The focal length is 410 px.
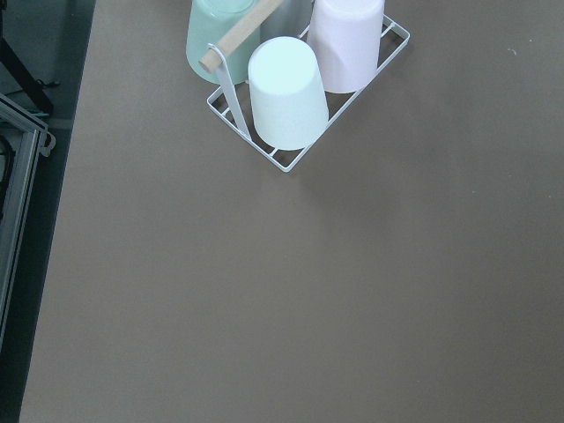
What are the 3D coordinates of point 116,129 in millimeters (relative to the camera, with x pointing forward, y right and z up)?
(506, -204, 105)

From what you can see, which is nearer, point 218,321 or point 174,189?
point 218,321

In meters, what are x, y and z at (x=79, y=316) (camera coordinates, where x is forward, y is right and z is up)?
(0.461, -0.228, -0.116)

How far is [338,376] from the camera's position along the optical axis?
0.43 m

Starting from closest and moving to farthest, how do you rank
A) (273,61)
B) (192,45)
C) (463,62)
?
(273,61) → (192,45) → (463,62)

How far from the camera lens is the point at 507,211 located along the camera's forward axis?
1.497ft

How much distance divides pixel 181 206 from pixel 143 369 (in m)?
0.18

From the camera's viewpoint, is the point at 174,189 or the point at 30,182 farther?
the point at 30,182

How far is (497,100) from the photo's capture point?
48.4 centimetres

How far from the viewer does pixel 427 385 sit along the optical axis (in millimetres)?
425

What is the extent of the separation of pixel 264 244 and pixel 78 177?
24.1cm

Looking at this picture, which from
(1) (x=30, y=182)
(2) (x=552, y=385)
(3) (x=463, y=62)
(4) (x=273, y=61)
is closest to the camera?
(4) (x=273, y=61)

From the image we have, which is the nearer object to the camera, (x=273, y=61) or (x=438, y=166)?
(x=273, y=61)

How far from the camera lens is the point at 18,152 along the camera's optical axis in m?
1.31

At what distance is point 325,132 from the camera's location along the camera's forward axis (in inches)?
19.24

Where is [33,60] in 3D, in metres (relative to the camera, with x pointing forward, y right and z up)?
(1.493, -0.909, 0.562)

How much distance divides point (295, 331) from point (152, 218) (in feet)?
0.69

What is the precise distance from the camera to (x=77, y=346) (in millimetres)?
454

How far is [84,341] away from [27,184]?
1.06 metres

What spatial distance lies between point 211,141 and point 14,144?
3.730ft

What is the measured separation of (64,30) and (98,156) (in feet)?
4.33

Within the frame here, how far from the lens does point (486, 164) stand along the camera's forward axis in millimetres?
469

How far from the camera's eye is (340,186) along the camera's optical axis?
0.47m
